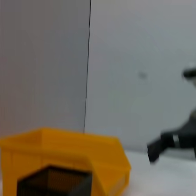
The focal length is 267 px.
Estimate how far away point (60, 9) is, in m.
0.75
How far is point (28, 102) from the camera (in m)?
0.65
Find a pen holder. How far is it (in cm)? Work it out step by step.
Pixel: (54, 189)
Edges: (17, 188), (91, 188)
Size in pixels = 91 - 17 = 74 px
Physical size ≈ 9.4 cm
Depth = focal length · physical size / size in pixels = 267 · 9.4 / 74 = 33.9 cm
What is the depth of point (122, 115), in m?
0.92
